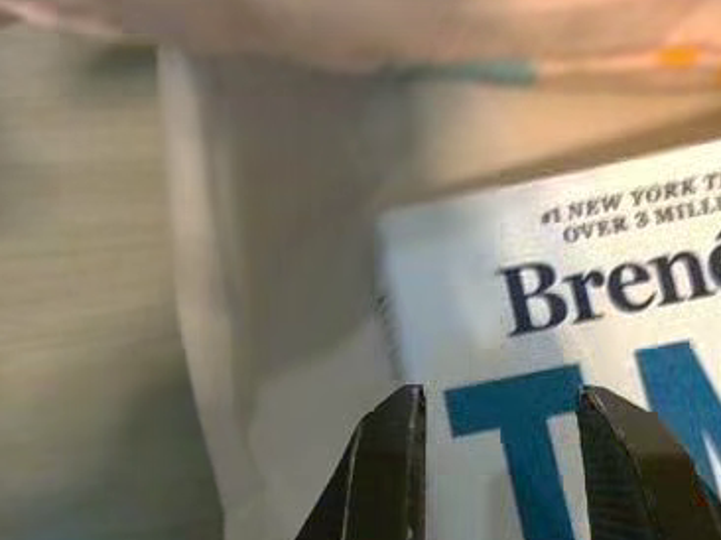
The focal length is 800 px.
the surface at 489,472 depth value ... 12.8 cm.
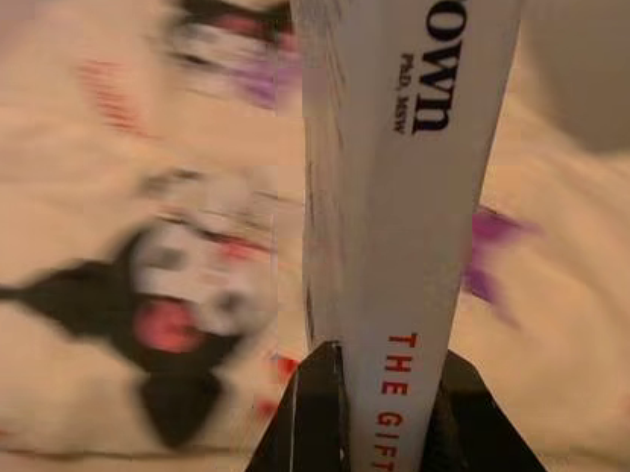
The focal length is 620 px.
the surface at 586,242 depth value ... 54.0 cm.
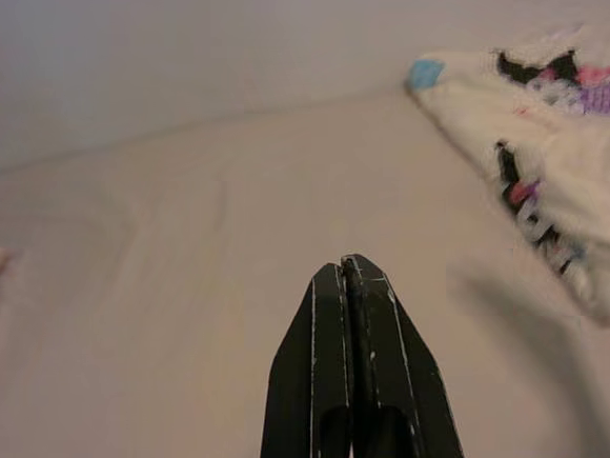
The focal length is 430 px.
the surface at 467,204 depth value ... 67.6 cm.
